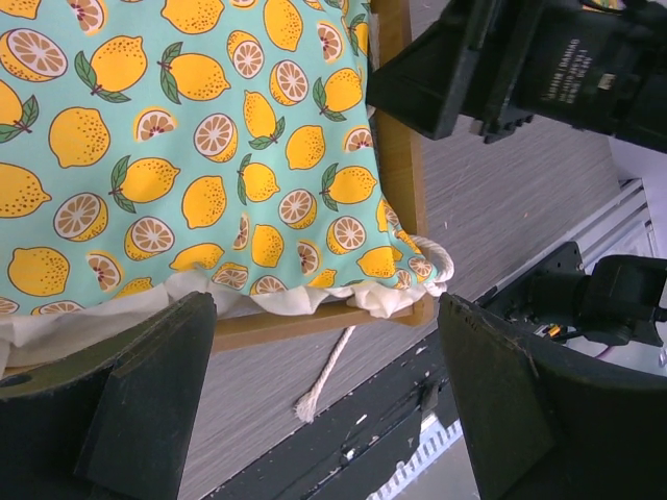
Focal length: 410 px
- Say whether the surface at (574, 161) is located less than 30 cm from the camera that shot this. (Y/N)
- N
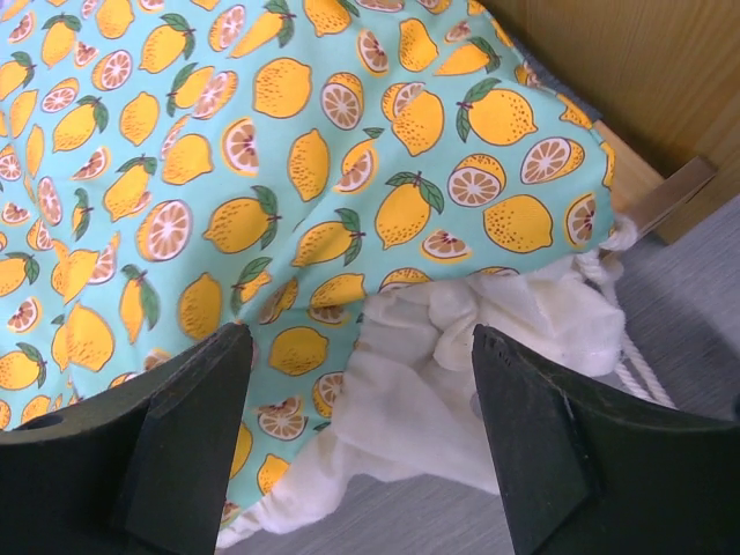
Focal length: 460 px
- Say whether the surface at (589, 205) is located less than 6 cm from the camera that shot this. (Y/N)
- N
